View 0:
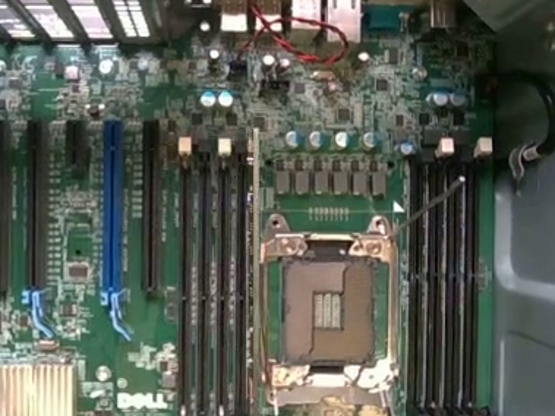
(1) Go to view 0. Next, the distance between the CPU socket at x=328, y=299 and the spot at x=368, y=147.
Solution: 8.4 cm.
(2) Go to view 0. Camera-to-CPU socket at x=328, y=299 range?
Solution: 31.7 cm.
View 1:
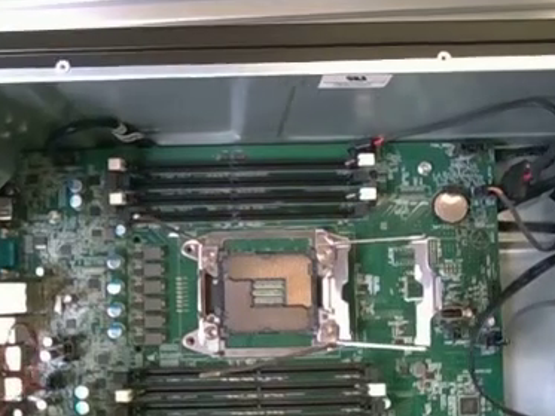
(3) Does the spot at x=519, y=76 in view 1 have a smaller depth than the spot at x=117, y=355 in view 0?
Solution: Yes.
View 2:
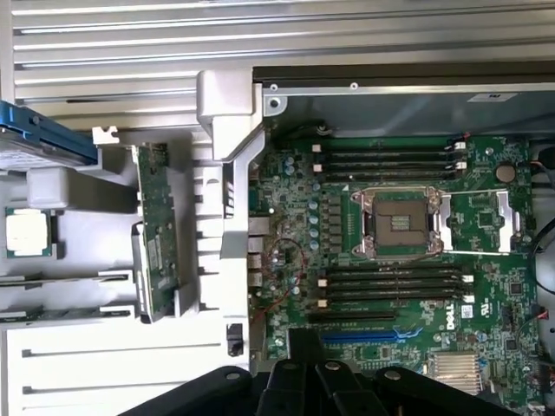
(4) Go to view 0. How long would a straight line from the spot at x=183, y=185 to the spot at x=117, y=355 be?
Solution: 9.9 cm.
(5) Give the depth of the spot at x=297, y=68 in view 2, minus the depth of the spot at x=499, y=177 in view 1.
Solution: -16.6 cm.
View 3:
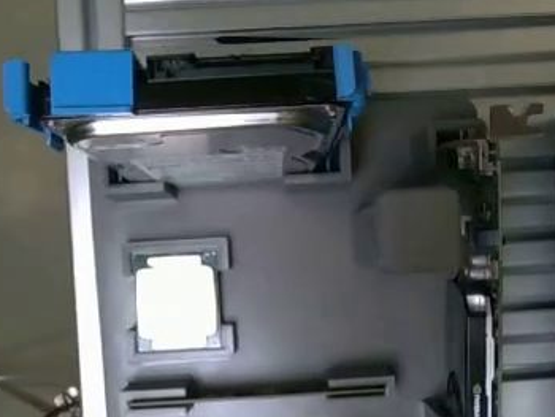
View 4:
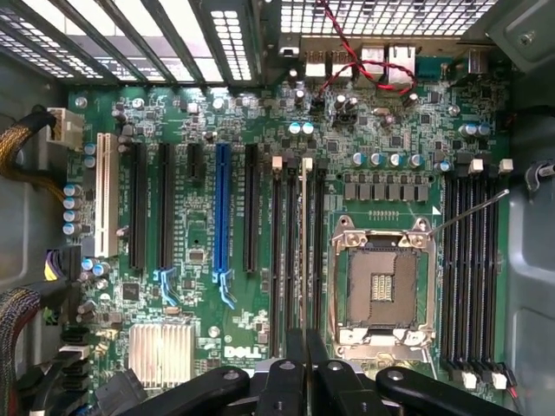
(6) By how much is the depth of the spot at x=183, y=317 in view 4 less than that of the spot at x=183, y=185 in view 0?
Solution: 5.9 cm.
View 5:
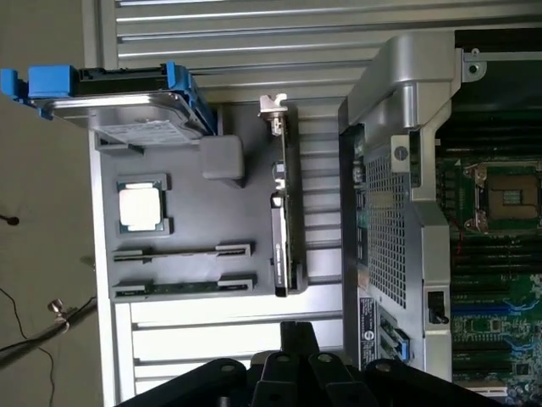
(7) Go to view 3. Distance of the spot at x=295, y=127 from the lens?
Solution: 21.5 cm.
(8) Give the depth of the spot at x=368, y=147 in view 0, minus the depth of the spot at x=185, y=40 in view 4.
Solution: 13.3 cm.
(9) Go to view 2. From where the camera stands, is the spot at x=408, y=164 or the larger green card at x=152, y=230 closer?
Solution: The larger green card at x=152, y=230.
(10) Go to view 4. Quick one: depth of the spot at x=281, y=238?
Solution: 24.6 cm.
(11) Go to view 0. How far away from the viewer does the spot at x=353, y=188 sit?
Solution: 31.5 cm.
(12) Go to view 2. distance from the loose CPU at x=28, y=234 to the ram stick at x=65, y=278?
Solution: 5.9 cm.
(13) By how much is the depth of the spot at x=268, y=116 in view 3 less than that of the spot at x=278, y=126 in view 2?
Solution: 10.3 cm.
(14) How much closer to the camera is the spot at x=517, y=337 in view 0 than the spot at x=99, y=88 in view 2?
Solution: 7.6 cm.
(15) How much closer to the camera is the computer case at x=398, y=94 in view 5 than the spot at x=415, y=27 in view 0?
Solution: 11.1 cm.
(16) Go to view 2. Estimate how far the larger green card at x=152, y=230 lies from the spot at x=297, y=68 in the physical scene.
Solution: 18.6 cm.
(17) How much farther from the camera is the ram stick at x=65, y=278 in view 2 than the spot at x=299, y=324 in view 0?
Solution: 5.4 cm.
